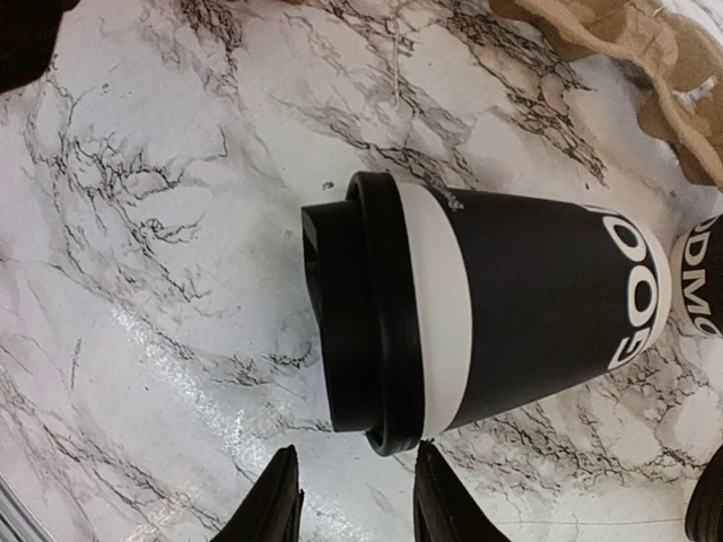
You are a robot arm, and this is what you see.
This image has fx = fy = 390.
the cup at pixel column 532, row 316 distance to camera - 9 centimeters
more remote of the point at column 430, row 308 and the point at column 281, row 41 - the point at column 281, row 41
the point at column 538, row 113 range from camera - 17 centimeters
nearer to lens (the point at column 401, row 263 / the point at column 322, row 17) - the point at column 401, row 263
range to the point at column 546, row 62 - 18 centimeters
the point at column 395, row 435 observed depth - 9 centimeters
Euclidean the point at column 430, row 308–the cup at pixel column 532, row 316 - 3 centimeters
